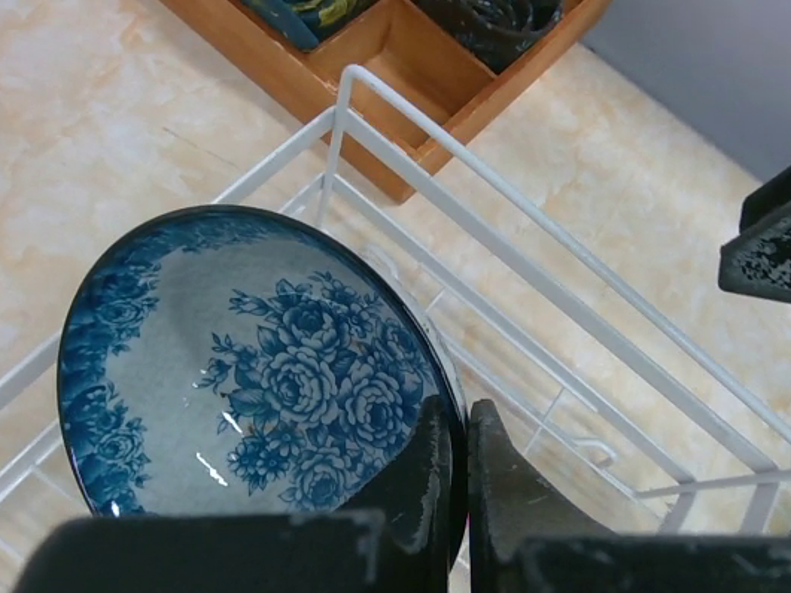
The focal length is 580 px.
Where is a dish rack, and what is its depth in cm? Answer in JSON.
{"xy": [341, 122], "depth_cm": 25.6}
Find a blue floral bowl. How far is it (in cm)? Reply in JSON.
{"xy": [246, 373], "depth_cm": 16.8}
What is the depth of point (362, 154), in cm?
36.1
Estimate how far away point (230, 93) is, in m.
0.361
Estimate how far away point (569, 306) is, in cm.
25.6
